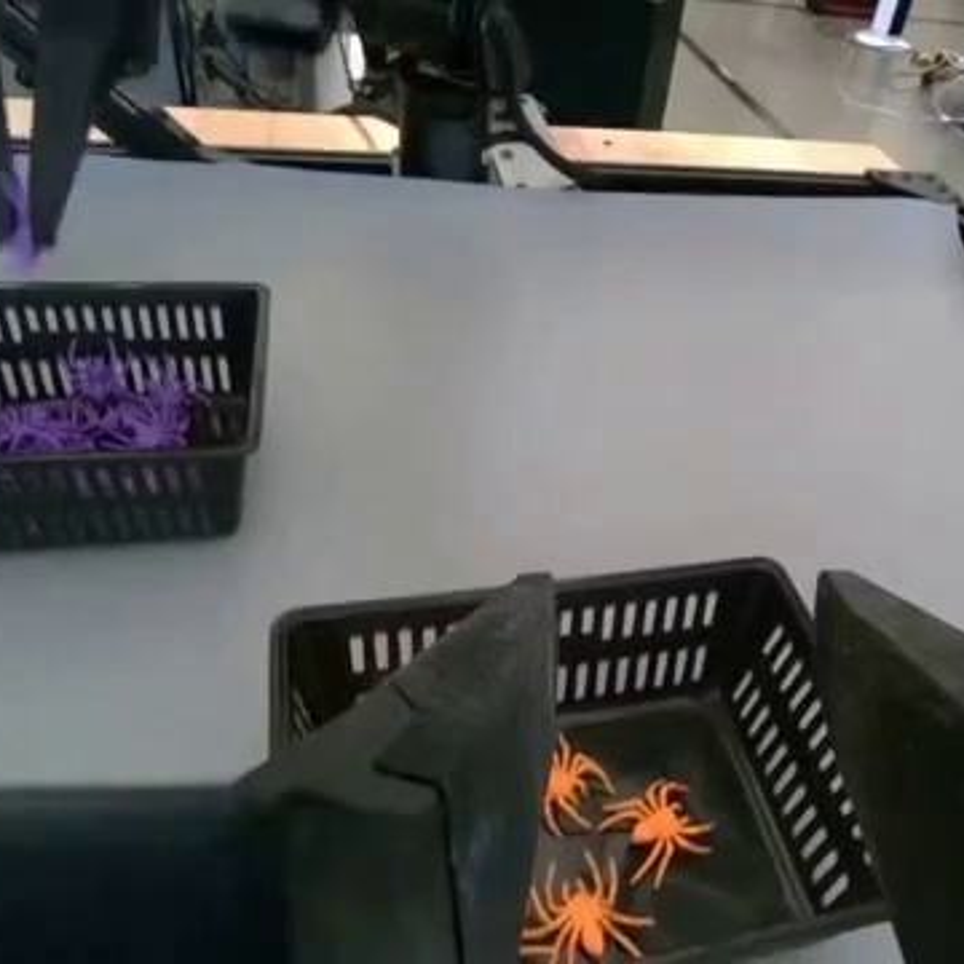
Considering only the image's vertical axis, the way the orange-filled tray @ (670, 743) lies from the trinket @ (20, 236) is down.
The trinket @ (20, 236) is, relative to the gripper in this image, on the left.
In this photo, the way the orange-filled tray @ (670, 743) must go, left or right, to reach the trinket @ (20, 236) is left.
